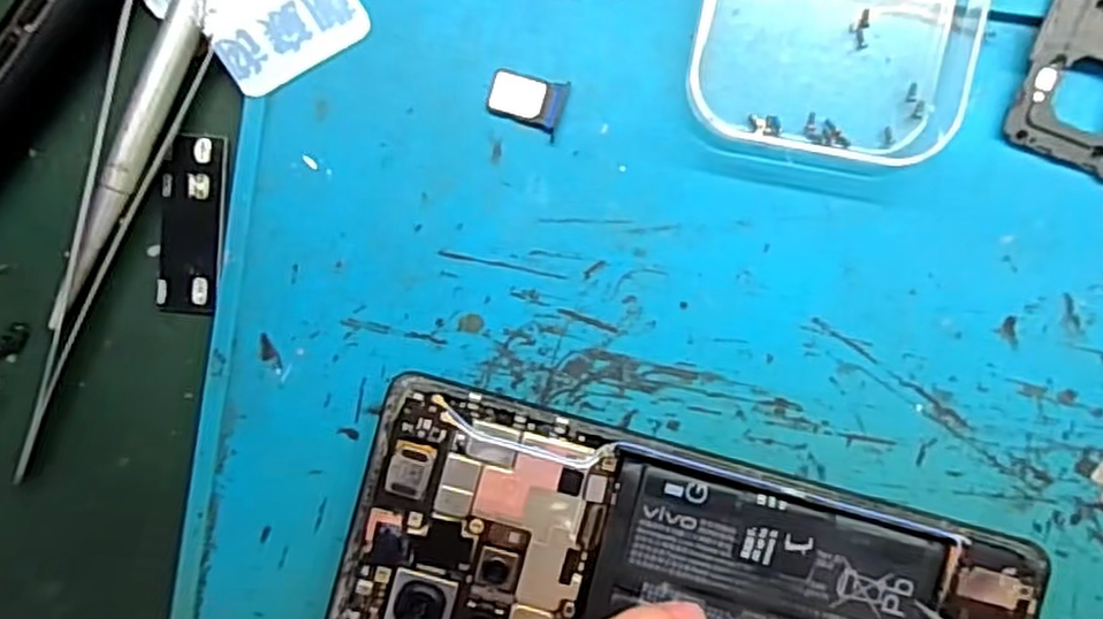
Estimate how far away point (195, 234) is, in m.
0.198
